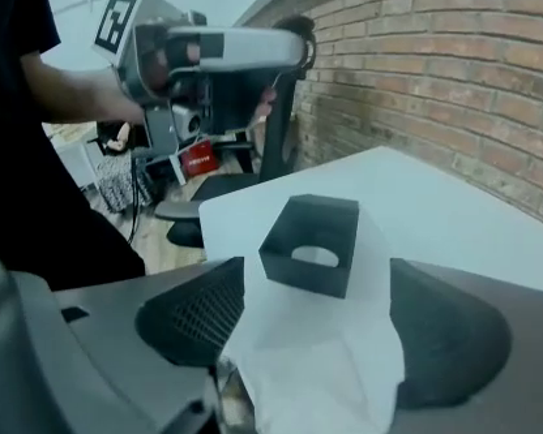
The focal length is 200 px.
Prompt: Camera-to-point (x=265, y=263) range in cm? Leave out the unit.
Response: 27.4

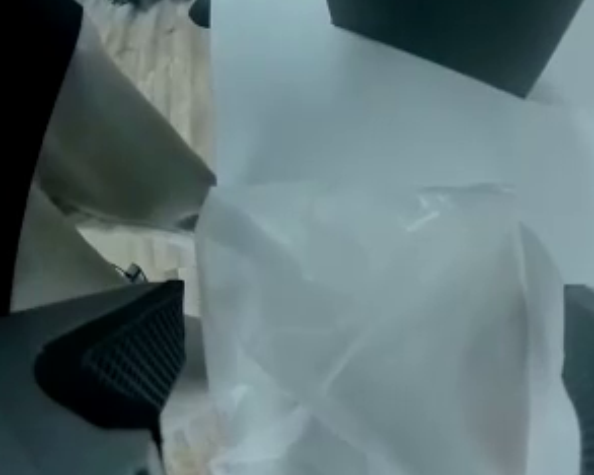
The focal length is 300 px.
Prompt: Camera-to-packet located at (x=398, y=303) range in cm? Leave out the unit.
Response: 12.2

